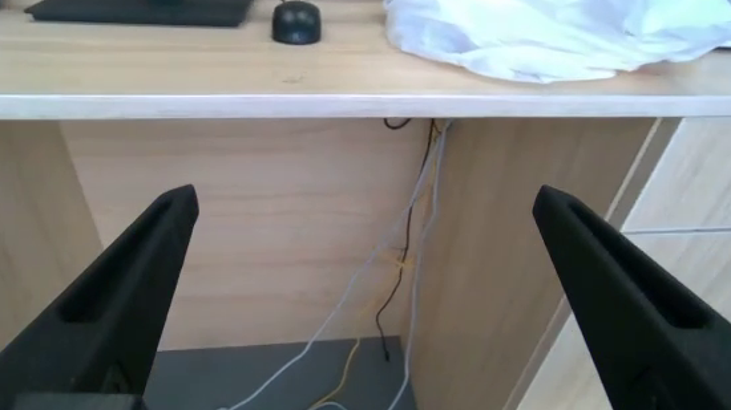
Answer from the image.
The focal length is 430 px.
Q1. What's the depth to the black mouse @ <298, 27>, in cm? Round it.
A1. 43cm

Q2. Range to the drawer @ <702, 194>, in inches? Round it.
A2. 18in

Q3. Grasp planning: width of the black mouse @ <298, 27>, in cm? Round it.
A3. 5cm

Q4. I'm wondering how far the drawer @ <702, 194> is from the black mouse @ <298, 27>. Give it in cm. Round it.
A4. 47cm

